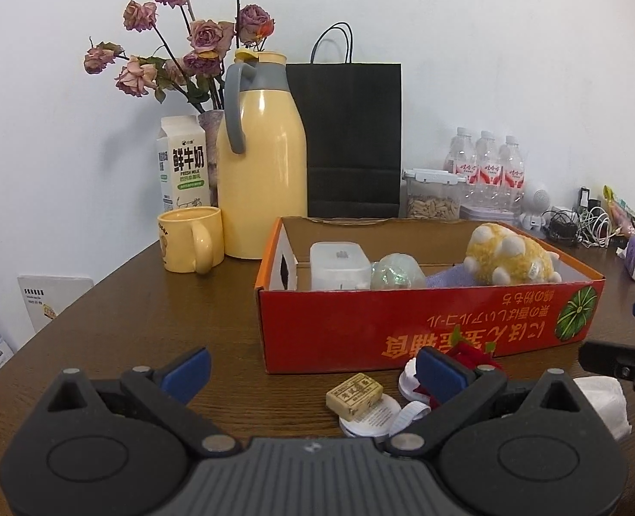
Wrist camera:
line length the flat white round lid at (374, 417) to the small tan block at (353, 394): 20 millimeters.
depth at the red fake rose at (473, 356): 160 millimeters.
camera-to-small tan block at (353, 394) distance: 184 millimeters.
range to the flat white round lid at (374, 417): 180 millimeters.
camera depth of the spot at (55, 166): 670 millimeters.
